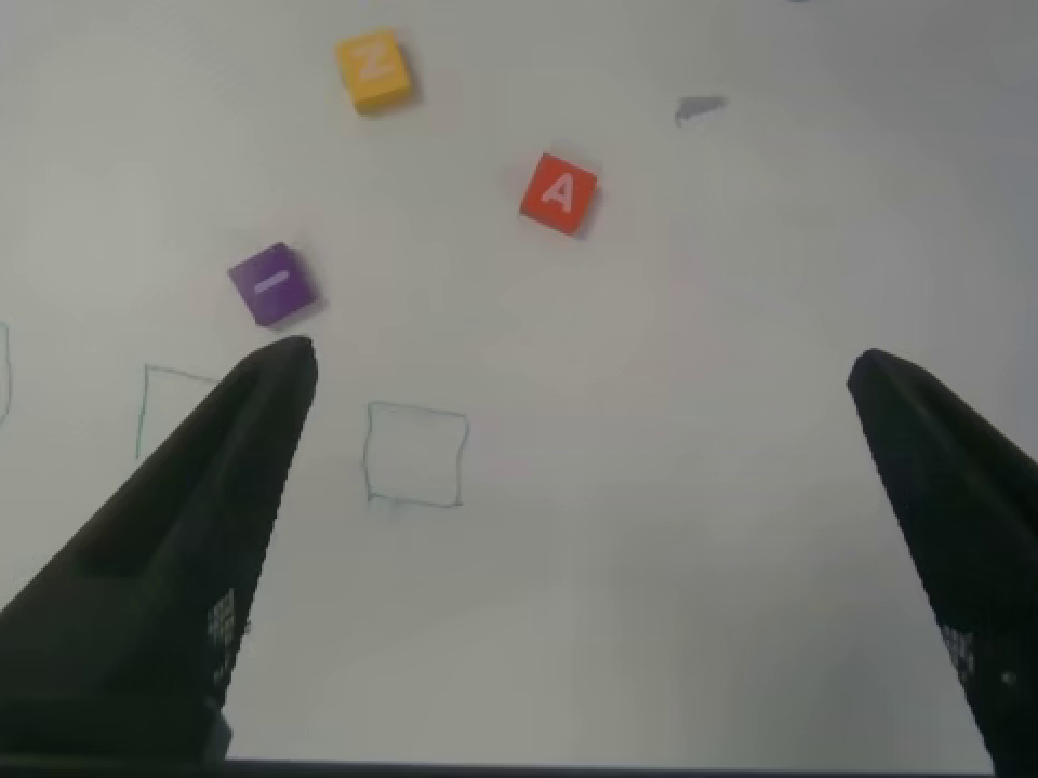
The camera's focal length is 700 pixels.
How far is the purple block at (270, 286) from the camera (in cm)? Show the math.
Actual size ≈ 3.1 cm
Opposite edges: (245, 300), (302, 269)
Apparent size = sqrt((302 - 245)^2 + (300 - 269)^2) = 65 px
Depth = focal length * actual size / apparent size = 700 * 3.1 / 65 = 33.4 cm
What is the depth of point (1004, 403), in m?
0.388
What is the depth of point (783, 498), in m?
0.378
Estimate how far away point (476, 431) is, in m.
0.361
